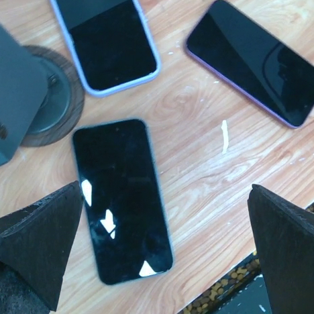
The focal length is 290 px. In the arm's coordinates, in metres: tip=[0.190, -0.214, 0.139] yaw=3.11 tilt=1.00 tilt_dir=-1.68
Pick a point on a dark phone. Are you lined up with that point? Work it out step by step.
Dark phone: at (123, 199)
Where the gripper would land, going straight down: (149, 188)
Error right in the picture ≈ -0.024 m
Error up in the picture ≈ -0.011 m
Picture right, in the arm's axes = (cos(yaw), sin(yaw)) = (cos(3.11), sin(3.11)) = (-1.000, 0.032)
Picture up, in the arm's axes = (-sin(yaw), cos(yaw)) = (-0.032, -1.000)
Move = error right · picture right + error up · picture up = -0.024 · (-1.000, 0.032) + (-0.011) · (-0.032, -1.000) = (0.024, 0.010) m
New position = tip + move = (0.190, -0.214) + (0.024, 0.010) = (0.214, -0.204) m
Distance to move = √(0.024² + 0.010²) = 0.026 m
Lined up (within 0.02 m)? 0.026 ≥ 0.02, so no
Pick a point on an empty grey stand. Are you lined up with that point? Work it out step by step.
Empty grey stand: at (4, 92)
Where the gripper would land, going straight down: (149, 188)
Error right in the picture ≈ -0.113 m
Error up in the picture ≈ 0.071 m
Picture right, in the arm's axes = (cos(yaw), sin(yaw)) = (cos(3.11), sin(3.11)) = (-1.000, 0.032)
Picture up, in the arm's axes = (-sin(yaw), cos(yaw)) = (-0.032, -1.000)
Move = error right · picture right + error up · picture up = -0.113 · (-1.000, 0.032) + 0.071 · (-0.032, -1.000) = (0.111, -0.075) m
New position = tip + move = (0.190, -0.214) + (0.111, -0.075) = (0.301, -0.289) m
Distance to move = √(0.111² + (-0.075)²) = 0.134 m
Lined up (within 0.02 m)? 0.134 ≥ 0.02, so no
